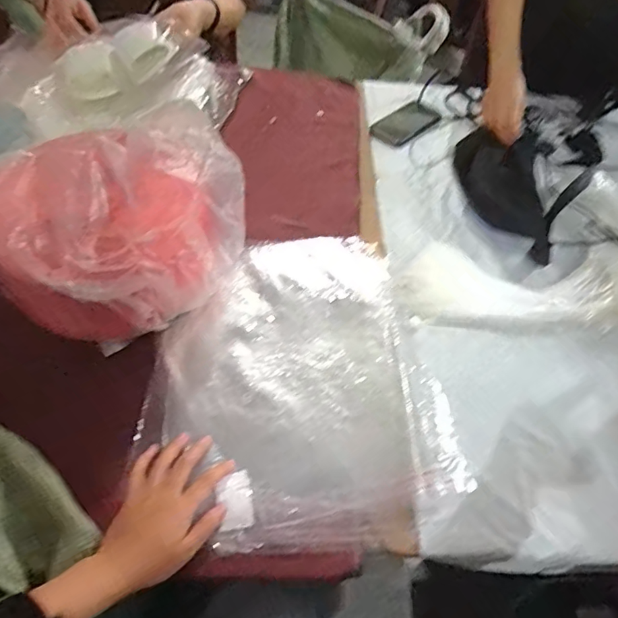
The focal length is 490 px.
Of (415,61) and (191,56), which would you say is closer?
(191,56)

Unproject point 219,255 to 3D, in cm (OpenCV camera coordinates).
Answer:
(-10.6, -6.4, 58.0)

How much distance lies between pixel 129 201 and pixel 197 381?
0.729ft

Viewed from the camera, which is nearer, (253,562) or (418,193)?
(253,562)

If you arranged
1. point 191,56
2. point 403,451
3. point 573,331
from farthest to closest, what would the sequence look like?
point 191,56 > point 573,331 > point 403,451

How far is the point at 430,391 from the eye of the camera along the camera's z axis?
0.608m

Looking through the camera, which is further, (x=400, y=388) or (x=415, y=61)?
(x=415, y=61)

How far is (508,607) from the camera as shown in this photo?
1014 millimetres

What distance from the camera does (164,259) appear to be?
51.8cm

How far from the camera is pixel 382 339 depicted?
0.654 meters

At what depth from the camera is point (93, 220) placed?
547 millimetres

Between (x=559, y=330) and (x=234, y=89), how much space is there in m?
0.724

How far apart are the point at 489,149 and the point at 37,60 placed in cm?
83.6

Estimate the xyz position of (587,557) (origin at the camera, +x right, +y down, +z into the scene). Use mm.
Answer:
(302, 269, 529)

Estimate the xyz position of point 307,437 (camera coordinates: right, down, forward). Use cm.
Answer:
(-0.1, 15.0, 57.4)

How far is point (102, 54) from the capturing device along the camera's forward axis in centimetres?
85.9

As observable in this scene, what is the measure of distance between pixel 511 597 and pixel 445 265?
75.5 cm

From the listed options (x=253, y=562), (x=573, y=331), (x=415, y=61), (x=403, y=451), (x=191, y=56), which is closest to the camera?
(x=253, y=562)

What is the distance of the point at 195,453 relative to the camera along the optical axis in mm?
529

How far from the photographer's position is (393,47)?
1.265m

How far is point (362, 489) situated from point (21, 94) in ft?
2.814

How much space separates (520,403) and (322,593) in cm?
33.3

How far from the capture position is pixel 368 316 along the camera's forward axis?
26.53 inches
